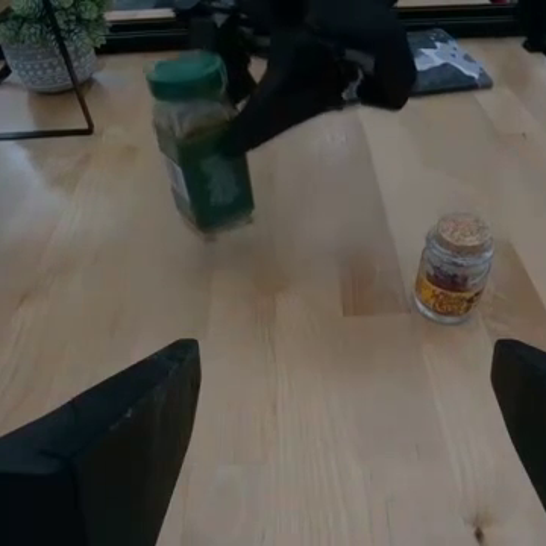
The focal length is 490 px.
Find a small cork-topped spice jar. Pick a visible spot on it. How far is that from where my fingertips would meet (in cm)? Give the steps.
Where the fingertips would meet: at (349, 364), depth: about 11.0 cm
Small cork-topped spice jar: at (455, 269), depth: about 27.3 cm
Ahead = object depth - fingertip depth = 27.3 - 11.0 = 16.3 cm
Right of the fingertips: about 7.4 cm
Down from the fingertips: about -2.4 cm
Distance = sqrt(ahead^2 + right^2 + down^2) = sqrt(16.3^2 + 7.4^2 + (-2.4)^2) = 18.1 cm
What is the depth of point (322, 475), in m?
0.233
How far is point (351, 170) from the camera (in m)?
0.422
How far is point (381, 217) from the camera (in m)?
0.374
